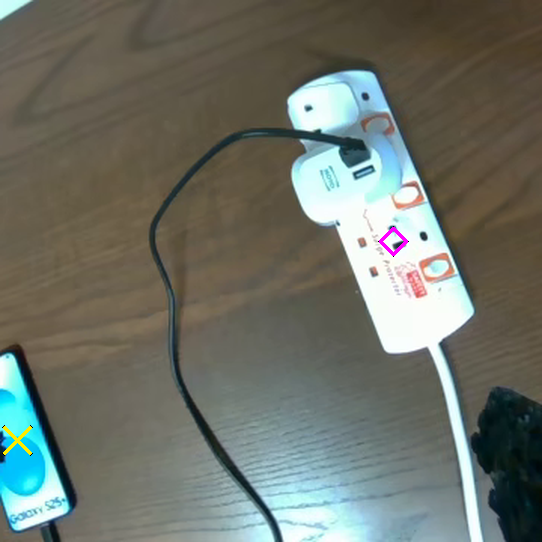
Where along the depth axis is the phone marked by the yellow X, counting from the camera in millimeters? approximately 456 millimetres
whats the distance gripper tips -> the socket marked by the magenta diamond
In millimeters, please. approximately 282 millimetres
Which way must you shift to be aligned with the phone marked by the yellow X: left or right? left
